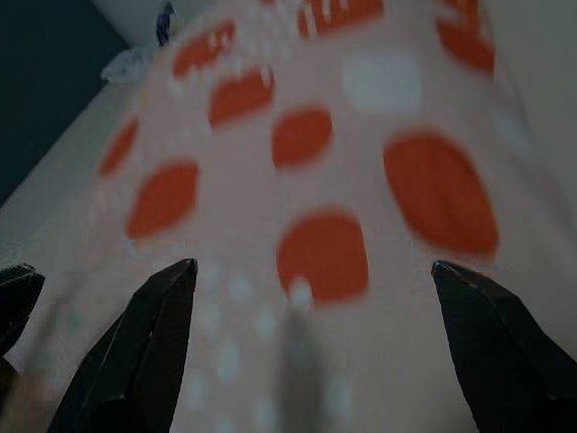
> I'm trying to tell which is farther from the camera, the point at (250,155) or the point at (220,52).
the point at (220,52)
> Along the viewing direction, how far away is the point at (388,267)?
16.5 centimetres
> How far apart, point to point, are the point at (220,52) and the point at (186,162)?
11.4 centimetres
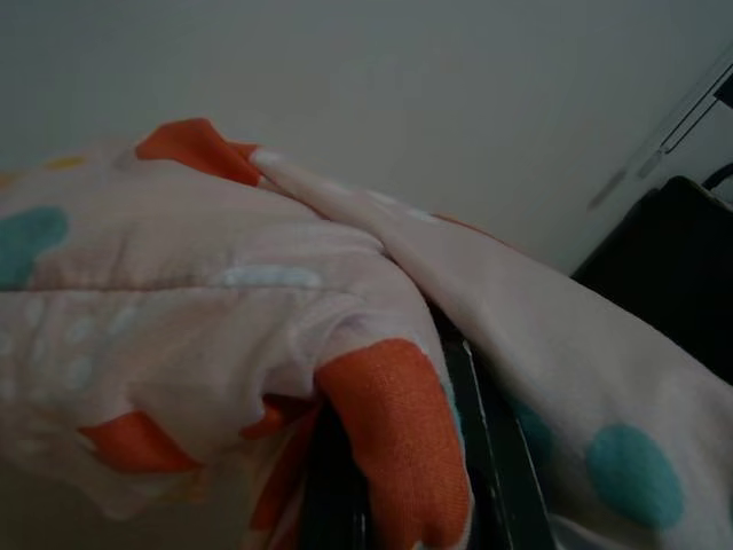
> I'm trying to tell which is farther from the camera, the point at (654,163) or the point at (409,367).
the point at (654,163)
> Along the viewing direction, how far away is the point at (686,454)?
7.2 centimetres
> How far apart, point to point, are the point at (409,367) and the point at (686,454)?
4.8 centimetres
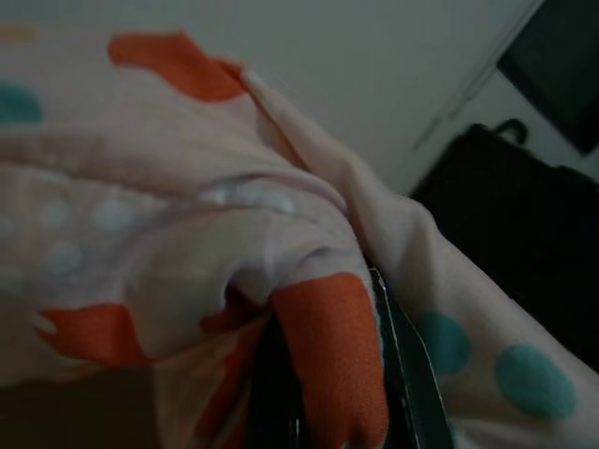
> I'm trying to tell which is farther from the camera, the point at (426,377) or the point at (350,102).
the point at (350,102)
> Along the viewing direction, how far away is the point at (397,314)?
7.5 centimetres
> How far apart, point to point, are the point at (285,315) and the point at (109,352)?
3.8 centimetres
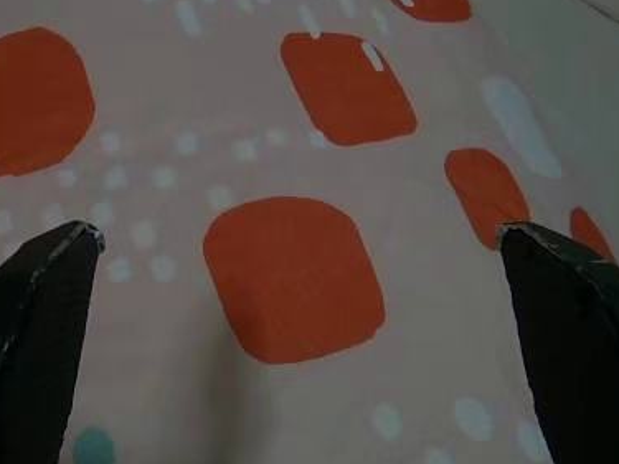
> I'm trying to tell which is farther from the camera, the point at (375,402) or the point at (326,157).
the point at (326,157)
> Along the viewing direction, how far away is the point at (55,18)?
22.8 centimetres
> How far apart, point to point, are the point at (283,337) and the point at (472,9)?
21.3 centimetres
